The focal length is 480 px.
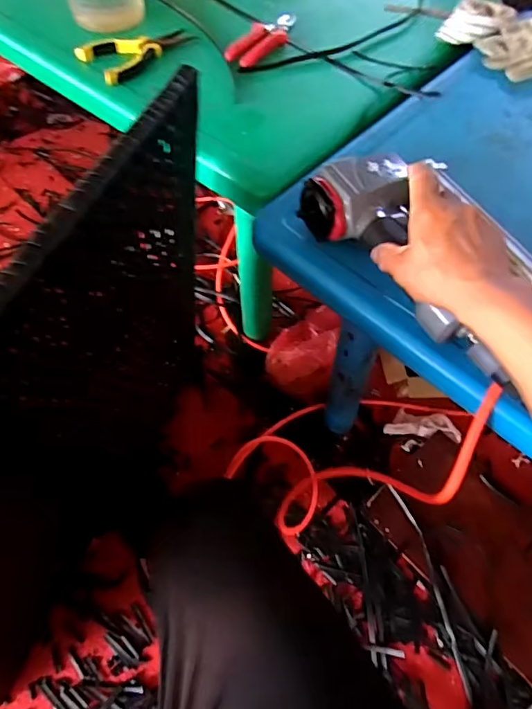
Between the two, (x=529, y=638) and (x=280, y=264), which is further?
(x=529, y=638)

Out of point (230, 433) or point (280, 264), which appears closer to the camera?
point (280, 264)

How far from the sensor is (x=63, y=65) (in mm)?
665

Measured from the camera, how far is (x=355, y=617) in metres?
0.753

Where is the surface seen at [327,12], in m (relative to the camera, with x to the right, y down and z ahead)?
(0.096, -0.530, 0.741)

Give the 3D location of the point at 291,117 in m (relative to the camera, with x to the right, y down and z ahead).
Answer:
(0.032, -0.304, 0.613)

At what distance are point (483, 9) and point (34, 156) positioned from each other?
1155mm

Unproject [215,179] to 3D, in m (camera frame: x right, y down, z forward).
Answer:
(-0.060, -0.207, 0.566)

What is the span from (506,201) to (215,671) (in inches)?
20.54

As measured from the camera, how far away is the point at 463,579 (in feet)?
2.524

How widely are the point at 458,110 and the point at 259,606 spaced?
1.943ft

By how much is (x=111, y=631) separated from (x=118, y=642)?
0.020 meters

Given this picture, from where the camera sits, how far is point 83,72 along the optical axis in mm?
664

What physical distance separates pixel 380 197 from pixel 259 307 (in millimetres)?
519

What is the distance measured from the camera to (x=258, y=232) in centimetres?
50.6

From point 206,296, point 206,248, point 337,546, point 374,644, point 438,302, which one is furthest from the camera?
point 206,248

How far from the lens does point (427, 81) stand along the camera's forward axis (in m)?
0.624

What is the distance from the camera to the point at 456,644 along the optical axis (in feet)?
2.411

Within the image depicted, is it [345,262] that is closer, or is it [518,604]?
[345,262]

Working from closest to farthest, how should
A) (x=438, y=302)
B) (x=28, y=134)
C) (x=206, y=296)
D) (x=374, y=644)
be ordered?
(x=438, y=302)
(x=374, y=644)
(x=206, y=296)
(x=28, y=134)

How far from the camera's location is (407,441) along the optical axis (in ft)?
2.971

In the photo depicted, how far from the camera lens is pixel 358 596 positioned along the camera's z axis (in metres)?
0.766

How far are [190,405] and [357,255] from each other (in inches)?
20.83
